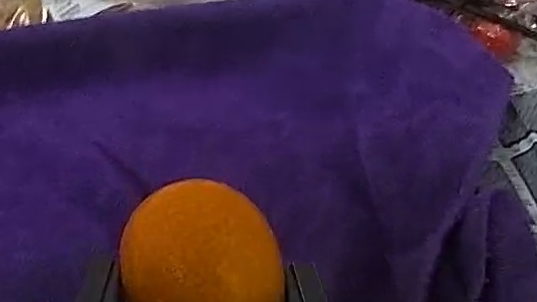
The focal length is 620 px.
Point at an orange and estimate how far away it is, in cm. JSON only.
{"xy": [198, 252], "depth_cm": 10.4}
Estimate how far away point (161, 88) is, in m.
0.263
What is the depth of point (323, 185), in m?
0.209
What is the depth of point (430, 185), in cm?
17.6
